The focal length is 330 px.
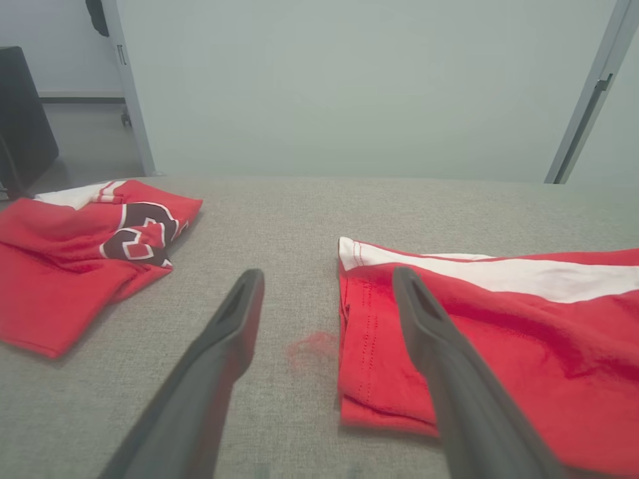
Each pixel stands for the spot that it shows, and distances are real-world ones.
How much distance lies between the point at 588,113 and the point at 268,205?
792 millimetres

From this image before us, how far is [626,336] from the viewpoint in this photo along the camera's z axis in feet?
0.681

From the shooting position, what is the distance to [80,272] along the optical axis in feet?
0.848

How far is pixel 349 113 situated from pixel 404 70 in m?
0.141

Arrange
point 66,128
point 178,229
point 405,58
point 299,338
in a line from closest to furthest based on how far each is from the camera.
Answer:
point 299,338
point 178,229
point 405,58
point 66,128

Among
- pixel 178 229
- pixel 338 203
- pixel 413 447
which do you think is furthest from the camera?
pixel 338 203

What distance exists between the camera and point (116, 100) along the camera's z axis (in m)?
2.255

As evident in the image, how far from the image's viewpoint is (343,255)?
25.5 cm

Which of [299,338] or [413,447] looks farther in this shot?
[299,338]

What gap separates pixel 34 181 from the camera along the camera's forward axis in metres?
1.336

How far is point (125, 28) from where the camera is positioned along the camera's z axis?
0.621m

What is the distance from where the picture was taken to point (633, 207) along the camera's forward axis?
1.322ft

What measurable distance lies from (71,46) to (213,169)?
206.0 cm

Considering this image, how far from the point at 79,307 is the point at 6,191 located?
4.424ft

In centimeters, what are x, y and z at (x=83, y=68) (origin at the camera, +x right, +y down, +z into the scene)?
(-151.8, -109.9, 209.7)

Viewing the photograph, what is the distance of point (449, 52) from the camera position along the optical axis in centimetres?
64.5

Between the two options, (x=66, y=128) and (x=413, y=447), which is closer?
(x=413, y=447)

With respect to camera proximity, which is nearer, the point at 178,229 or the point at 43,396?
the point at 43,396

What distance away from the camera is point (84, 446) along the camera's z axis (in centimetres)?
17.5

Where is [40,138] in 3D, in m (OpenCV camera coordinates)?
(-1.174, -0.424, 1.381)

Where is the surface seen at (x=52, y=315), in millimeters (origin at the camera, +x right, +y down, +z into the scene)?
(-176, 50, 220)

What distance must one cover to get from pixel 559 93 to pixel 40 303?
925mm

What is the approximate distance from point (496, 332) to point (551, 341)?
0.031 metres
